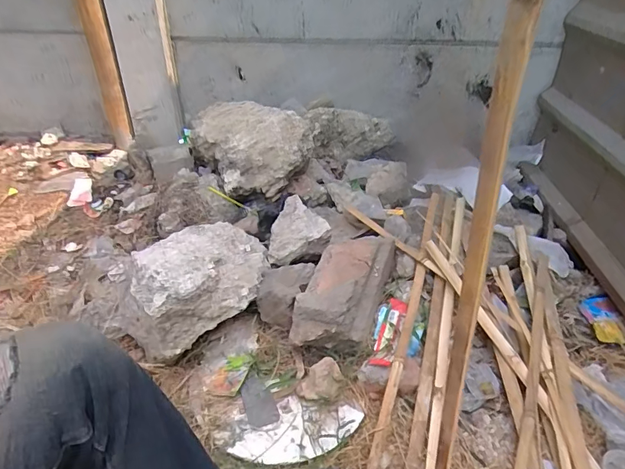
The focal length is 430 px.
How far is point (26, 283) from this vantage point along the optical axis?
109.5cm

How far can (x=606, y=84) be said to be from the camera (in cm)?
117.1

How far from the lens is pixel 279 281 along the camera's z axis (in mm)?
961

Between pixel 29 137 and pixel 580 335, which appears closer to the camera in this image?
pixel 580 335

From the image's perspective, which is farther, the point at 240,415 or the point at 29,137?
the point at 29,137

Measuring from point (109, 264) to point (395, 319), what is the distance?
0.748 meters

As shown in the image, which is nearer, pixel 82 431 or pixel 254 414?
pixel 82 431

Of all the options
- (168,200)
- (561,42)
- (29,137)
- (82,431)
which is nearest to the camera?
(82,431)

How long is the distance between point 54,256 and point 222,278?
56.8 cm

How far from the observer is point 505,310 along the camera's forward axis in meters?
1.024

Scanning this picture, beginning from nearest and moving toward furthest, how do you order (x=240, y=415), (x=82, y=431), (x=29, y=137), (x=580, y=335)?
(x=82, y=431), (x=240, y=415), (x=580, y=335), (x=29, y=137)

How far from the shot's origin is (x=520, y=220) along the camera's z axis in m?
1.266

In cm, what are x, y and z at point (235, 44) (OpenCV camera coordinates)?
(-24.7, -61.4, 139.7)

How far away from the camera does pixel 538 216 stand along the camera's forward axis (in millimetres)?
1336

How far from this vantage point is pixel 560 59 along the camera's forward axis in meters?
1.369

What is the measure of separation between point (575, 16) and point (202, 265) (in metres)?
1.279

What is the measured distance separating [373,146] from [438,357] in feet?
2.880

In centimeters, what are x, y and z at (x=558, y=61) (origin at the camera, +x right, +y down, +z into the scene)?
(79.8, -56.1, 140.1)

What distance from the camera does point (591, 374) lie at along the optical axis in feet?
2.953

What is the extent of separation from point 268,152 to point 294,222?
246 mm

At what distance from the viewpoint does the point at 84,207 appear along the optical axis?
4.302ft

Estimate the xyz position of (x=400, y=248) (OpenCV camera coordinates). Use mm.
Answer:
(227, 37, 1112)

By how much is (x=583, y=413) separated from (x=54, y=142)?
5.768ft
